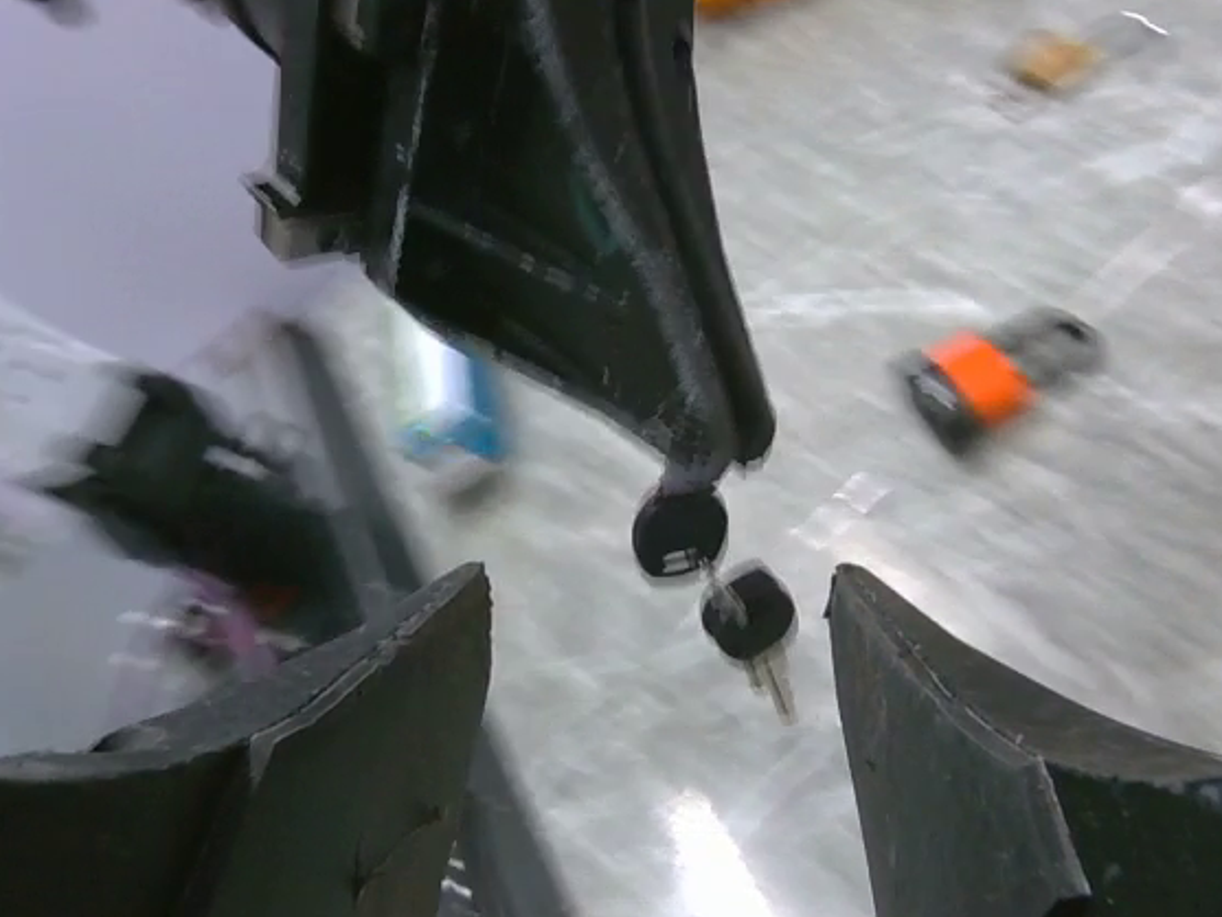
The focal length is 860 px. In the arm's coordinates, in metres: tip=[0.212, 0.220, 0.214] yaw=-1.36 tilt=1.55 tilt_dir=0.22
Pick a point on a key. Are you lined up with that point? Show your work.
Key: pixel (747, 615)
Going straight down, the gripper lands at: (943, 866)
Offset right in the picture ~ -0.007 m
Offset up in the picture ~ 0.022 m
Picture right, in the arm's axes = (cos(yaw), sin(yaw)) = (cos(-1.36), sin(-1.36)) = (0.209, -0.978)
Picture up, in the arm's axes = (-sin(yaw), cos(yaw)) = (0.978, 0.209)
Move = offset right * picture right + offset up * picture up = -0.007 * (0.209, -0.978) + 0.022 * (0.978, 0.209) = (0.020, 0.011) m
New position = tip + move = (0.212, 0.220) + (0.020, 0.011) = (0.232, 0.231) m
Distance to move = sqrt(0.020**2 + 0.011**2) = 0.023 m
Lined up (within 0.02 m)? 0.023 >= 0.02, so no
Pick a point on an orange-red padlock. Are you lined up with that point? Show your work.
Orange-red padlock: pixel (972, 378)
Going straight down, the gripper lands at: (943, 866)
Offset right in the picture ~ 0.052 m
Offset up in the picture ~ 0.188 m
Picture right, in the arm's axes = (cos(yaw), sin(yaw)) = (cos(-1.36), sin(-1.36)) = (0.209, -0.978)
Picture up, in the arm's axes = (-sin(yaw), cos(yaw)) = (0.978, 0.209)
Move = offset right * picture right + offset up * picture up = 0.052 * (0.209, -0.978) + 0.188 * (0.978, 0.209) = (0.195, -0.012) m
New position = tip + move = (0.212, 0.220) + (0.195, -0.012) = (0.407, 0.208) m
Distance to move = sqrt(0.195**2 + (-0.012)**2) = 0.195 m
Lined up (within 0.02 m)? 0.195 >= 0.02, so no
